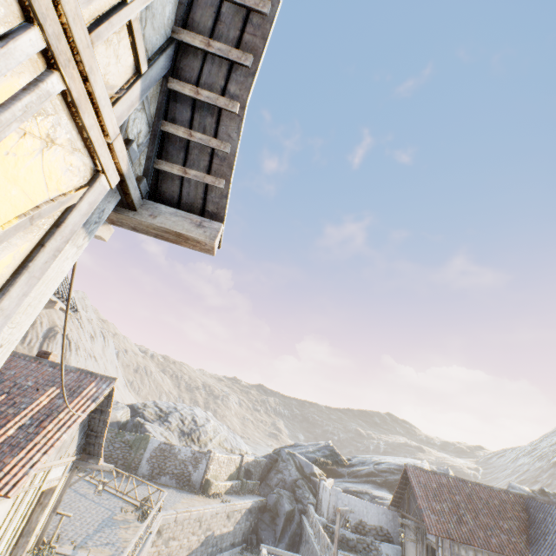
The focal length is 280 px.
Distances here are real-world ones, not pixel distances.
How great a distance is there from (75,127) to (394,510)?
2770 centimetres

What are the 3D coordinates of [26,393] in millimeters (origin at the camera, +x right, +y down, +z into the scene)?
(-8100, 3735, 8953)

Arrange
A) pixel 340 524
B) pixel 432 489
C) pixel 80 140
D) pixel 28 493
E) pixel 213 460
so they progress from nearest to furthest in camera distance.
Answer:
pixel 80 140 → pixel 28 493 → pixel 340 524 → pixel 432 489 → pixel 213 460

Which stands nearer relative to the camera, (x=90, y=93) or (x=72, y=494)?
(x=90, y=93)

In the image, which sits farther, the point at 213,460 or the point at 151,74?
the point at 213,460

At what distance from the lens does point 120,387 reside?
252 ft

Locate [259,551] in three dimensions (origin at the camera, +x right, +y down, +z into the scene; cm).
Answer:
(-162, 2373, 2414)

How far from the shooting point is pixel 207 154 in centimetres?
272

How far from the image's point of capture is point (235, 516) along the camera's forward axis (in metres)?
23.3

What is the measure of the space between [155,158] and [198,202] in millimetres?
565

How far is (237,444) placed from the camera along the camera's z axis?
38750 millimetres

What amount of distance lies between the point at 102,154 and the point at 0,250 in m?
0.91

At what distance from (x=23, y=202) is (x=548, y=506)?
27.4 meters

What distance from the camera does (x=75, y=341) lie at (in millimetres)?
55125

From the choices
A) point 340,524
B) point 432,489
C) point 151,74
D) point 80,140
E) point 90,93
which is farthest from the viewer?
point 432,489

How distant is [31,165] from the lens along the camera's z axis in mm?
1545

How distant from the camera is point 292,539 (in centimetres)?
2466

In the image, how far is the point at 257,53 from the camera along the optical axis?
2.50 m

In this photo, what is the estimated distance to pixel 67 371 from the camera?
402 inches

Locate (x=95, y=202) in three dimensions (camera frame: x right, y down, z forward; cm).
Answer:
(-137, -56, 209)

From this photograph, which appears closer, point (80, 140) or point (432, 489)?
point (80, 140)

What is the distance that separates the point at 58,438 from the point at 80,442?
3.80 metres

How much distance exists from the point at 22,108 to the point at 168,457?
99.1 ft
